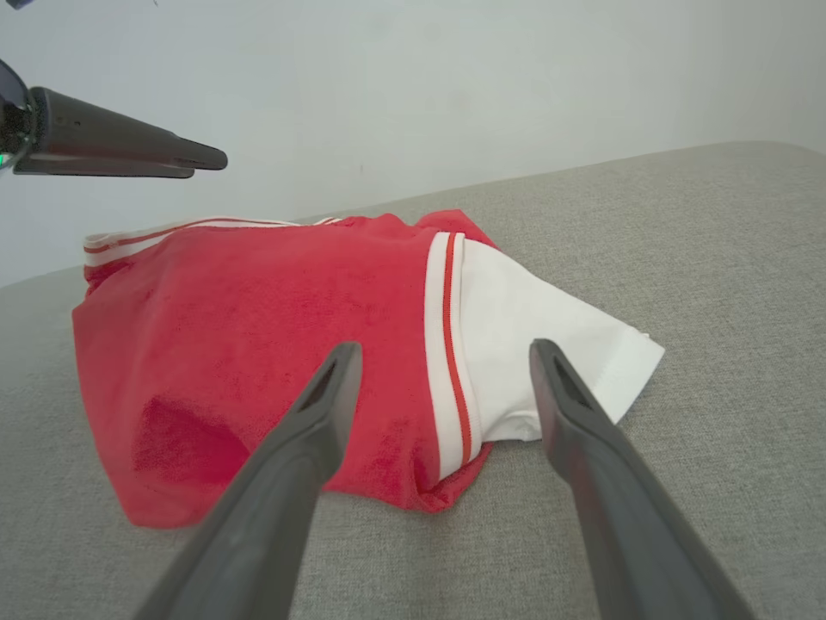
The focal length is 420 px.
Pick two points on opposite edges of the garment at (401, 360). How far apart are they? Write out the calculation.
Real size ≈ 28.6 cm
Opposite edges: (80, 378), (658, 346)
Size in pixels = √((658 − 80)² + (378 − 346)²) = 579 px
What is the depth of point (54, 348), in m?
0.31
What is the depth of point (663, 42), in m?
0.53
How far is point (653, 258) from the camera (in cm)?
26.7
